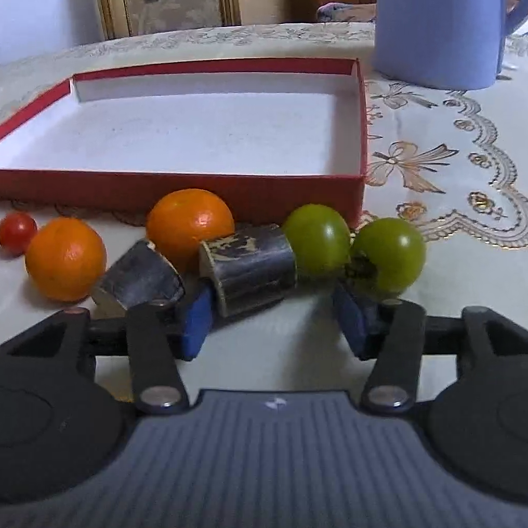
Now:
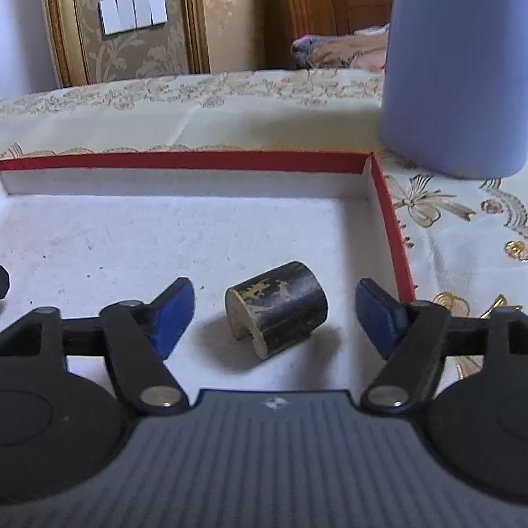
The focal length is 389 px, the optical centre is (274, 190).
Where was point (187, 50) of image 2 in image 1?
[221, 13]
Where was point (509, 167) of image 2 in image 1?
[476, 84]
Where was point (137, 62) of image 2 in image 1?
[176, 23]
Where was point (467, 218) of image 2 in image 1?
[429, 107]
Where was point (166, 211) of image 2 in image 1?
[207, 99]
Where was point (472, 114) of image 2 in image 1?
[438, 38]
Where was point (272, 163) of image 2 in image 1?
[284, 66]
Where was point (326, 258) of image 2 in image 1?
[317, 119]
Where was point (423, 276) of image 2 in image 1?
[386, 132]
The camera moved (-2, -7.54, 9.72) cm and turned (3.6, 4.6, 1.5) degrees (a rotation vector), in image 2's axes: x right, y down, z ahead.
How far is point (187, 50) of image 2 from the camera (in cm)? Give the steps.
Match in image 1: (221, 13)
Lens distortion: too large to triangulate
Estimated depth ≈ 99.7 cm
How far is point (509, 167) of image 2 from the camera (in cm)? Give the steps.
Match in image 1: (476, 84)
Lens distortion: too large to triangulate
Estimated depth ≈ 28.2 cm
